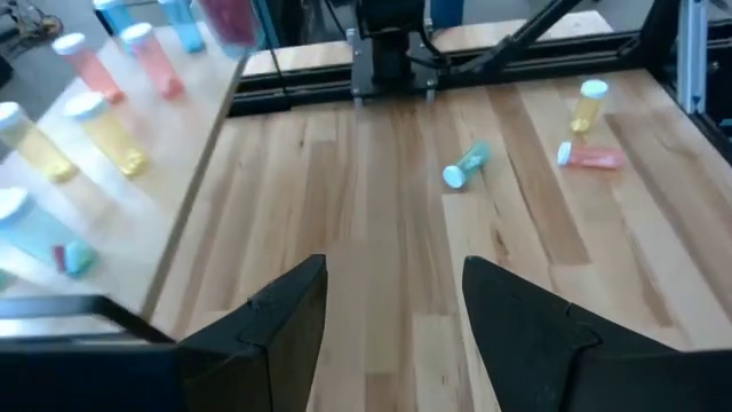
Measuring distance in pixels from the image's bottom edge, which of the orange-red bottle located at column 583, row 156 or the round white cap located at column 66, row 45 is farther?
The round white cap
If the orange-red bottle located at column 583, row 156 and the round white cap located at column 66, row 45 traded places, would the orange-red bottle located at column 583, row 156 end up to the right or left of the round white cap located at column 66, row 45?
Left
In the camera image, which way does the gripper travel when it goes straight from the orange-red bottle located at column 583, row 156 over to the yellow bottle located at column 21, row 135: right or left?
Left
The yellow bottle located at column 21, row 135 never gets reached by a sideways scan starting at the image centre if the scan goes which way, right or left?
Right
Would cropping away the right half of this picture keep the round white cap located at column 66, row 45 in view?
Yes
